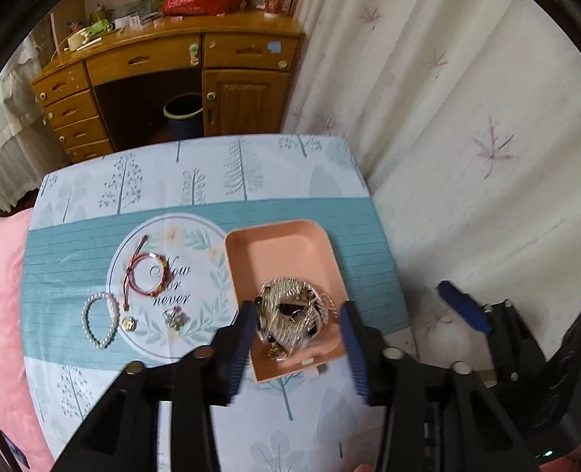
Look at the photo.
[request] Point to a pink tray, then give the depth in centimeters.
[reply] (281, 241), 33.6 centimetres
